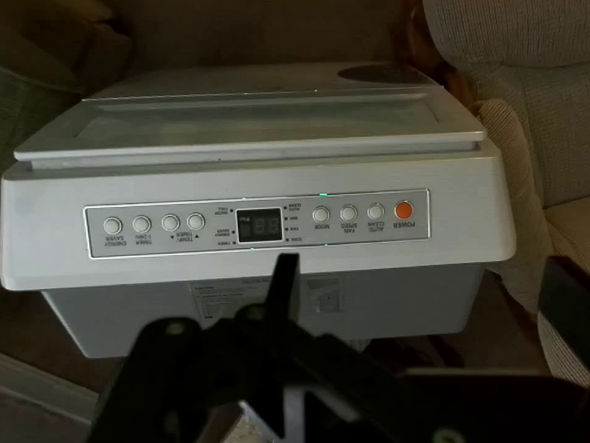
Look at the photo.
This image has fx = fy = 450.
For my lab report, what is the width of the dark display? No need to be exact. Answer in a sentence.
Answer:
I'd put it at 39mm.
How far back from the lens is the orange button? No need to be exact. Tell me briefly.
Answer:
Depth: 421mm.
